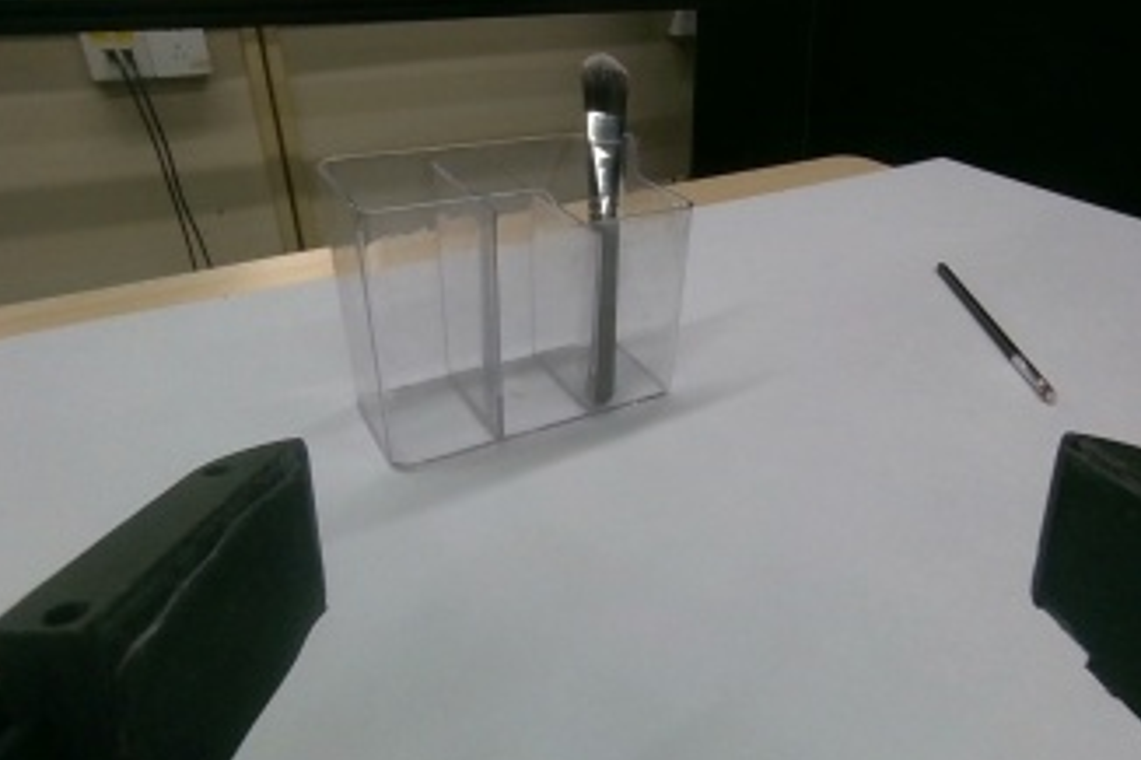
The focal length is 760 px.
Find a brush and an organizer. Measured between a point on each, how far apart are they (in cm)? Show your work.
Brush: pixel (603, 75), depth: about 30.7 cm
Organizer: pixel (470, 246), depth: about 25.0 cm
Difference in the image plane: about 9.3 cm
Depth difference = 30.7 - 25.0 = 5.7 cm
Straight-line distance = sqrt(difference in the image plane^2 + depth difference^2) = sqrt(9.3^2 + 5.7^2) = 10.9 cm
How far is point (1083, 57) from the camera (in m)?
1.05
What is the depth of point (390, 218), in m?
0.23
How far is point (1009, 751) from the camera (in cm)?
20.0
